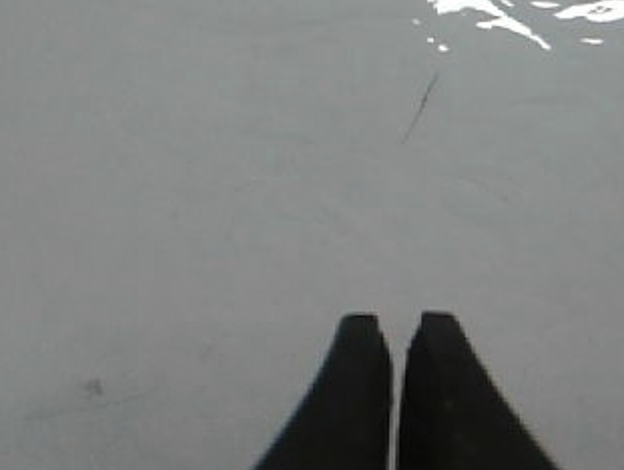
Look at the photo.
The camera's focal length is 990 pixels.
From where the picture was taken, the short thin dark tick located at 422,105 is about 20.6cm away.
From the lens, the point at 103,368 is about 20.2cm away.
The camera sees the point at 336,298 at a depth of 19.9cm.
Between the short thin dark tick located at 422,105 and the point at 340,286, the distance is 4.1cm.
Between the point at 340,286 and the point at 414,400, the lens is nearest to the point at 414,400.
The point at 217,426 sits 19.7cm from the camera.
In camera coordinates, the point at 404,201 has a depth of 20.2cm.
In camera coordinates, the point at 450,81 has a depth of 20.6cm.
